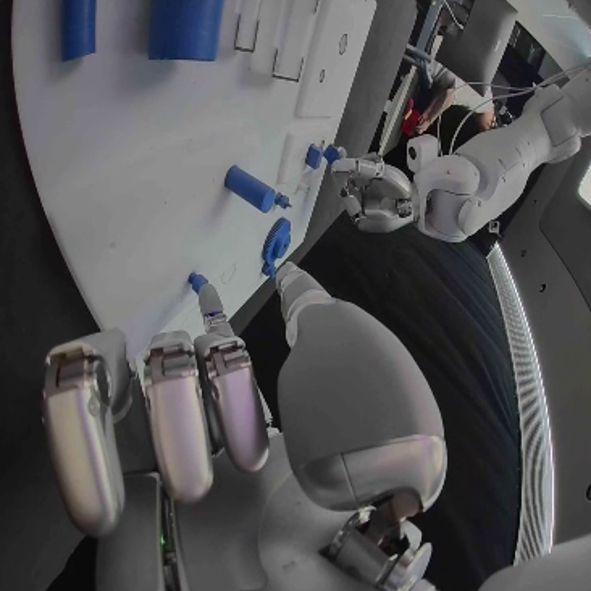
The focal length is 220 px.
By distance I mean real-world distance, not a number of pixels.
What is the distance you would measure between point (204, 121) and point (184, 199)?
4.4cm

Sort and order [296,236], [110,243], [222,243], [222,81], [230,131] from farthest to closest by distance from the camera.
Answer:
[296,236] → [222,243] → [230,131] → [222,81] → [110,243]

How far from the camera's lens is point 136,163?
0.091 m

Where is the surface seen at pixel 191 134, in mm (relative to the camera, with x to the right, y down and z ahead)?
(-65, -84, 117)

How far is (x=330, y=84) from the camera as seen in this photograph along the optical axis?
0.223m

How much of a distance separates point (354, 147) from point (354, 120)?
10.0cm

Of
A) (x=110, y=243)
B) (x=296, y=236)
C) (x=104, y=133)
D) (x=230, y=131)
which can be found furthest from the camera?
(x=296, y=236)

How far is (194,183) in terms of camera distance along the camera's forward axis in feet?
0.423

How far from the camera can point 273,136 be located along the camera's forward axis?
19.4 centimetres

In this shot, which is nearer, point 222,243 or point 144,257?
point 144,257

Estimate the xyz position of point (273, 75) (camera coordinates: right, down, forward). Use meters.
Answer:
(-0.013, -0.125, 0.125)

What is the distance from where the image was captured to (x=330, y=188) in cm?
49.9

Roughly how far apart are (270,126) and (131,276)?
0.158 m

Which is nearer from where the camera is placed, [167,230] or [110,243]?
[110,243]

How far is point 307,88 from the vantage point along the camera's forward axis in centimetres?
18.8

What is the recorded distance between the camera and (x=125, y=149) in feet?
0.271

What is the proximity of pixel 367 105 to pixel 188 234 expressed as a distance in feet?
1.598

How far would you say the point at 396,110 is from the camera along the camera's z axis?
1322 mm

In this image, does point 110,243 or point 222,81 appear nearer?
point 110,243

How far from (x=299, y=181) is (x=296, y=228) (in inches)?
4.25

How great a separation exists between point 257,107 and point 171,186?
0.308 feet

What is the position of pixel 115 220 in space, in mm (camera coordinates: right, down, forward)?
(-95, -34, 89)

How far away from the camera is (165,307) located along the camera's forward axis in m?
0.155
